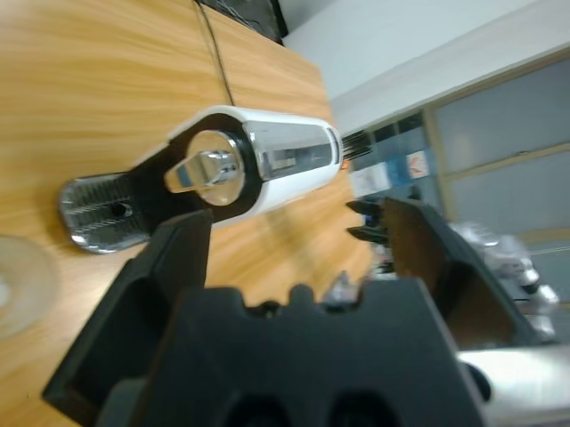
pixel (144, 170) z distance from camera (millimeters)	295
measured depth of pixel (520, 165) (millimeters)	1708
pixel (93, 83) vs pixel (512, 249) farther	pixel (512, 249)
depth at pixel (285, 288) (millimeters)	562
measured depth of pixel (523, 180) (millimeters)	1720
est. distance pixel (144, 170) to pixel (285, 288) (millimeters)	362
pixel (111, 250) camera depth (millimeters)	281
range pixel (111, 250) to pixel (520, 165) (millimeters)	2260
